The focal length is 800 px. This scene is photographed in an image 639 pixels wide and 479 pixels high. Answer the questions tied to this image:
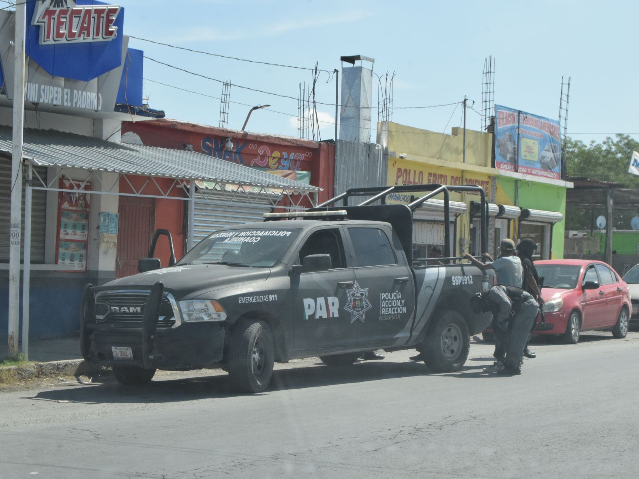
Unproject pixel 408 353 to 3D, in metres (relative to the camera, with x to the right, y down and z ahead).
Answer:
(1.48, 1.90, 13.22)

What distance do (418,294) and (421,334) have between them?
555 millimetres

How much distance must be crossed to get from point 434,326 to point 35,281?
6763 millimetres

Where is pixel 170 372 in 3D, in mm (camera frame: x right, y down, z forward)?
(-2017, 1803, 10844)

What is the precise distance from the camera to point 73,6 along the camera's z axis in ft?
41.1

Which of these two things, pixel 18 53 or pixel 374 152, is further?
pixel 374 152

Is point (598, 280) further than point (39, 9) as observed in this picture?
Yes

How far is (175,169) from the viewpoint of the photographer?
489 inches

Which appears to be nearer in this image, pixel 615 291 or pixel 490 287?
pixel 490 287

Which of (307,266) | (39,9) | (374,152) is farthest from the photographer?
(374,152)

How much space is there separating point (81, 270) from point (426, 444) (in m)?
9.35

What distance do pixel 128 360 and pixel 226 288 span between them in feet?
4.14

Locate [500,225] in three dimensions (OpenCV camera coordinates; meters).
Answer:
(5.76, -0.46, 25.26)

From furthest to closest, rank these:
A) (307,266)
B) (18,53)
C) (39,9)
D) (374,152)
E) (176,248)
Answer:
1. (374,152)
2. (176,248)
3. (39,9)
4. (18,53)
5. (307,266)

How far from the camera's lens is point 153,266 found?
9.51 meters

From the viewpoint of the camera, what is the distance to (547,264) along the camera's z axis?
16027 millimetres

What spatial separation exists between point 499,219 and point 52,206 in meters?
15.4

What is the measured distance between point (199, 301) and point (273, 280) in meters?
0.92

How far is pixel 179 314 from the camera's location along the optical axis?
26.2 ft

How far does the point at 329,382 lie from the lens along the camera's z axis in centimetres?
969

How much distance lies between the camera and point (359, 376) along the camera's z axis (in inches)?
404

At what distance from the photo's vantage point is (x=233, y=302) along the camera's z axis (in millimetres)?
8116

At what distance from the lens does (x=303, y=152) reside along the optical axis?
1841 cm
